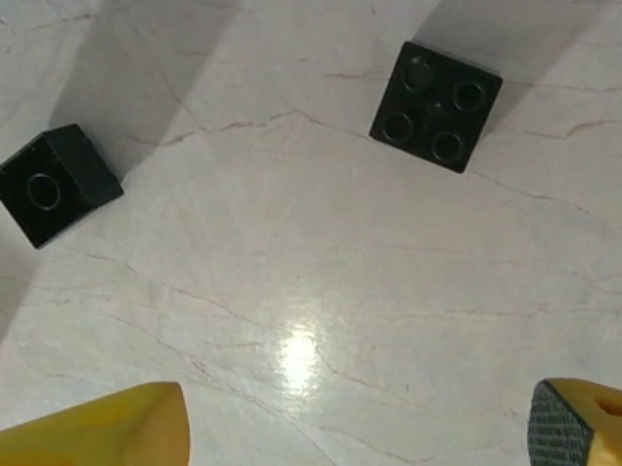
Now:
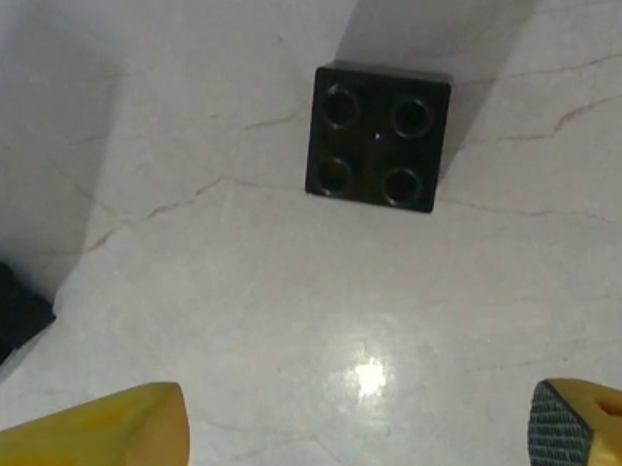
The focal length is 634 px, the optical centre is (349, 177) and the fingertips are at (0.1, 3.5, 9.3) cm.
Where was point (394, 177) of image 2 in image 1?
[444, 138]
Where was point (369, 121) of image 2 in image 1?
[435, 91]
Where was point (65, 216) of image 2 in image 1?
[153, 111]
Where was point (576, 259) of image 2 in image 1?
[558, 239]
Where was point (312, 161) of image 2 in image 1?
[382, 111]
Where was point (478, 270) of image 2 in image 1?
[480, 231]
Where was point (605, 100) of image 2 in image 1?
[611, 121]
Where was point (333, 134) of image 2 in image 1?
[405, 94]
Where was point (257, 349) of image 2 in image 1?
[285, 256]
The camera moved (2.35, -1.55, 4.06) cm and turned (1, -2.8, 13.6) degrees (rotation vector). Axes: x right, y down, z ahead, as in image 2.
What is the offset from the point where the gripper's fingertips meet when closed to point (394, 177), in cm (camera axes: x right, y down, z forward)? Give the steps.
Same point in image 1: (444, 138)
Lens distortion: small
Without the rotation = (444, 138) rotated by (-1, 2.8, -13.6) degrees = (465, 124)
Parallax in x = 465 - 394 = 71 px
Pixels from centre = 465 - 349 = 116 px
Depth = (focal length * move right - pixels from centre * move ahead) / parallax = (634 * 2.35 - 116 * 4.06) / 71 = (1489.9 - 470.96) / 71 = 1018.94 / 71 = 14.4 cm
Right of the camera = (x - centre x) * depth / focal length = (394 - 349) * 14.4 / 634 = 1.0 cm
Down from the camera = (y - centre y) * depth / focal length = (177 - 177) * 14.4 / 634 = 0.0 cm
Offset = (right, down, depth) - fingertips = (1.0, 0.0, 14.4) - (0.1, 3.5, 9.3) = (0.9, -3.5, 5.1) cm
If I closed now, would that point be between the fingertips? no
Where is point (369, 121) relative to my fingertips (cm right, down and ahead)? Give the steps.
Same point in image 1: (435, 91)
Lens distortion: small
Without the rotation = (435, 91) rotated by (-1, 2.8, -13.6) degrees = (445, 80)
Parallax in x = 445 - 369 = 76 px
Pixels from centre = 445 - 349 = 96 px
Depth = (focal length * move right - pixels from centre * move ahead) / parallax = (634 * 2.35 - 96 * 4.06) / 76 = (1489.9 - 389.76) / 76 = 1100.14 / 76 = 14.5 cm
Right of the camera = (x - centre x) * depth / focal length = (369 - 349) * 14.5 / 634 = 0.5 cm
Down from the camera = (y - centre y) * depth / focal length = (121 - 177) * 14.5 / 634 = -1.3 cm
Offset = (right, down, depth) - fingertips = (0.5, -1.3, 14.5) - (0.1, 3.5, 9.3) = (0.4, -4.8, 5.2) cm
If I closed now, would that point be between the fingertips? no
